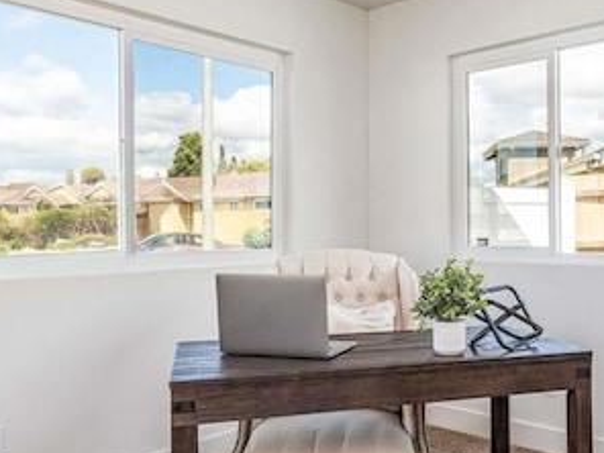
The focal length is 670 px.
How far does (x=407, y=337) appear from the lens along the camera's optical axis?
2.23m

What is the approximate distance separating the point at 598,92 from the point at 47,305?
105 inches

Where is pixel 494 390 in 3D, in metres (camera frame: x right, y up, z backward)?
(0.56, -0.48, -1.85)

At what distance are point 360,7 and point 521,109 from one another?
1.24m

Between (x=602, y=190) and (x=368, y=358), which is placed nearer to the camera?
(x=368, y=358)

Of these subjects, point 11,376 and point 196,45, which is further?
point 196,45

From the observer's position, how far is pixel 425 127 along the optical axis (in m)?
3.87

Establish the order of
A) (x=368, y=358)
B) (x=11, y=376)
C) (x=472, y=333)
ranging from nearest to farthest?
(x=368, y=358), (x=472, y=333), (x=11, y=376)

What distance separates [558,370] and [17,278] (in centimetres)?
206

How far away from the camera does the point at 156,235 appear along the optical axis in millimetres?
3318

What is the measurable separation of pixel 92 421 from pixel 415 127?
2315mm

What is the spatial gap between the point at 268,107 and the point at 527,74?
1419 millimetres

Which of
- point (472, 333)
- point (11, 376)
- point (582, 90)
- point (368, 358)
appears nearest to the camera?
point (368, 358)

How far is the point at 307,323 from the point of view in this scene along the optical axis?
1.89 meters

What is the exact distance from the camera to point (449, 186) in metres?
3.74

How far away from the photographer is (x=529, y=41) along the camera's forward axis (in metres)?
3.41

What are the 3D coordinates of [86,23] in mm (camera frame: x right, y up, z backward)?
(-897, 860, -3119)

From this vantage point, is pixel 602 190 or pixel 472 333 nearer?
pixel 472 333

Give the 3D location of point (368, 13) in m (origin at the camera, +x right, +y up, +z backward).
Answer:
(0.43, 1.30, -4.21)

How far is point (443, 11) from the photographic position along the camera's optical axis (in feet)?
12.4

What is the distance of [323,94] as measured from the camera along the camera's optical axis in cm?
397

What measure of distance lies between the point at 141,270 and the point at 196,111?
0.86 m

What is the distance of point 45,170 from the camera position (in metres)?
2.99
